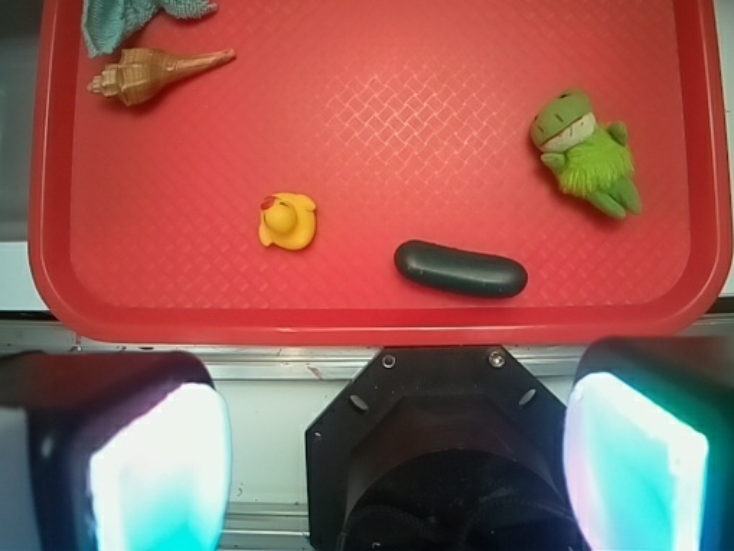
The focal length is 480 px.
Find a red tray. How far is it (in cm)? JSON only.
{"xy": [374, 2], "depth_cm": 33.1}
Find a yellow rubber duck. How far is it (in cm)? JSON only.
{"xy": [287, 221], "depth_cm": 30.5}
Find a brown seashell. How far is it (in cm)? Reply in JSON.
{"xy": [153, 75], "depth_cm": 31.6}
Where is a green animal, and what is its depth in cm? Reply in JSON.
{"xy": [587, 150], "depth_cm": 29.2}
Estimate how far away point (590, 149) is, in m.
0.292
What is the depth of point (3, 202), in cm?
34.9
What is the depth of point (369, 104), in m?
0.326
